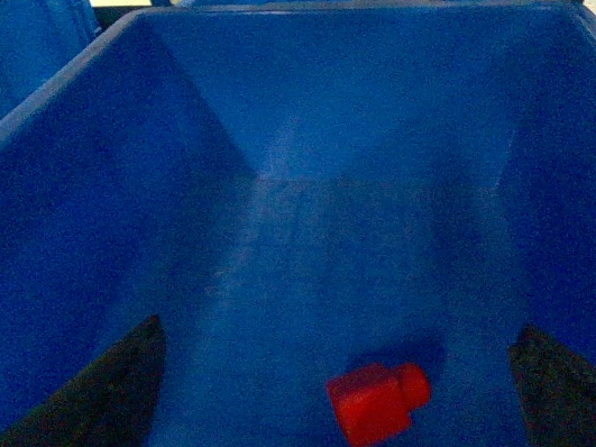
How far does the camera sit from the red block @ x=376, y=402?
25.4 cm
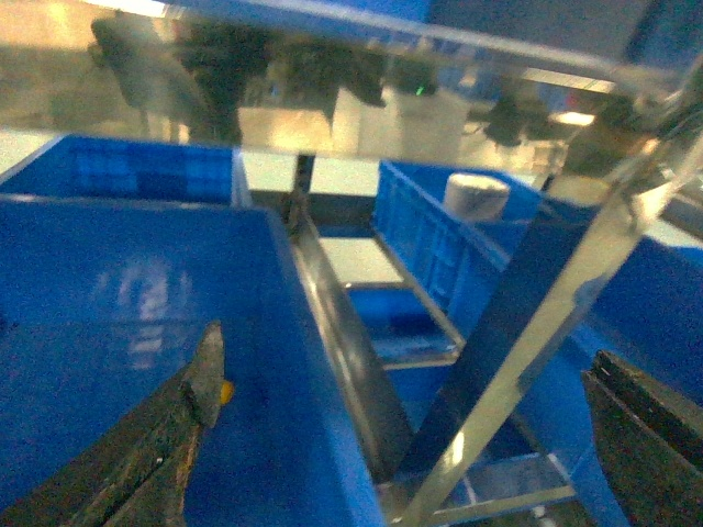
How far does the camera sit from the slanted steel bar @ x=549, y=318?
25.6 cm
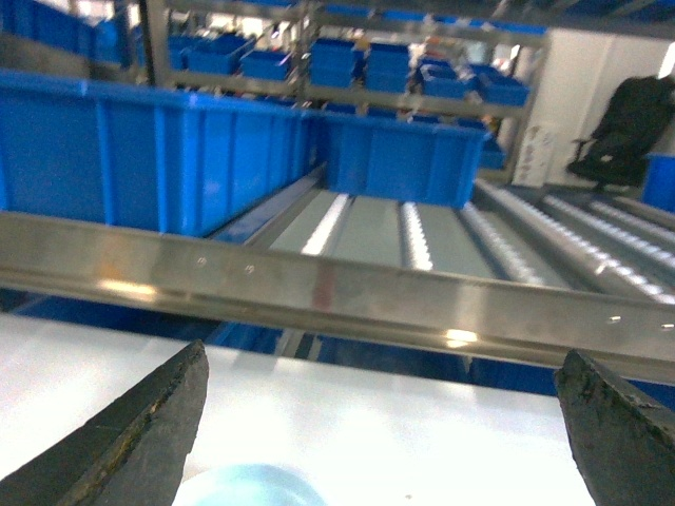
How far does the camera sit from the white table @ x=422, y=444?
48.1 cm
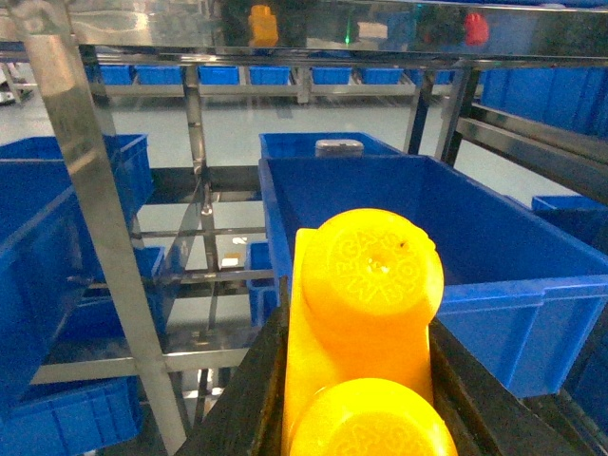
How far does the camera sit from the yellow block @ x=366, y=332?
6.9 cm
